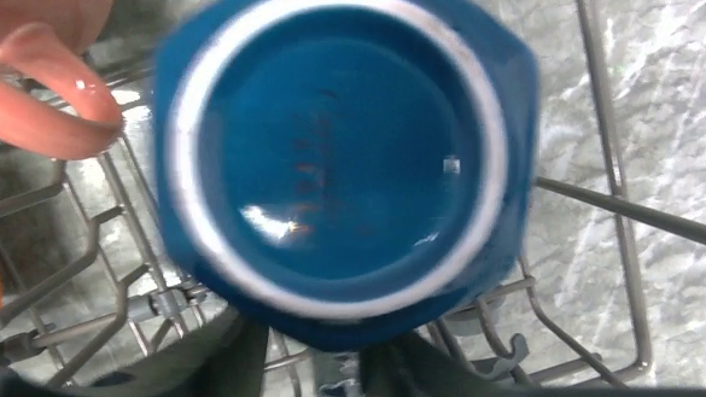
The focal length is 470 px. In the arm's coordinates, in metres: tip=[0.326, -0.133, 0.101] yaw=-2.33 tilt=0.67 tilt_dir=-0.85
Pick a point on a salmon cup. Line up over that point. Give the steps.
Salmon cup: at (23, 19)
Where the gripper would land: (316, 295)
Error right in the image ≈ -0.079 m
Error up in the image ≈ 0.079 m
Image right, in the arm's axes = (cos(yaw), sin(yaw)) = (cos(-2.33), sin(-2.33)) = (-0.688, -0.725)
Image up, in the arm's axes = (-sin(yaw), cos(yaw)) = (0.725, -0.688)
Move = error right × image right + error up × image up = -0.079 × (-0.688, -0.725) + 0.079 × (0.725, -0.688) = (0.112, 0.003) m
Goal = tip + move = (0.326, -0.133) + (0.112, 0.003) = (0.438, -0.130) m
Length of the move = √(0.112² + 0.003²) = 0.112 m
Lined up already (within 0.02 m)? 0.112 ≥ 0.02, so no
